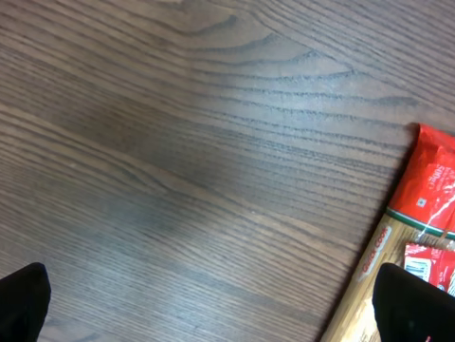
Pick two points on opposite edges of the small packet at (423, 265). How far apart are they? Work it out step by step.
Real size: about 3.5 cm
Edges: (403, 262), (453, 271)
Apparent size = sqrt((453 - 403)^2 + (271 - 262)^2) = 51 px
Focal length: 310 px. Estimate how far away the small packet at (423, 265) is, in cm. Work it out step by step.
Depth = focal length * real size / apparent size = 310 * 3.5 / 51 = 21.3 cm
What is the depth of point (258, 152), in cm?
23.5
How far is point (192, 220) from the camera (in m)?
0.248
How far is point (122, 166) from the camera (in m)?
0.238
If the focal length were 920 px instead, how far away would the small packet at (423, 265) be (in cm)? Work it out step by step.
Depth = focal length * real size / apparent size = 920 * 3.5 / 51 = 63.1 cm
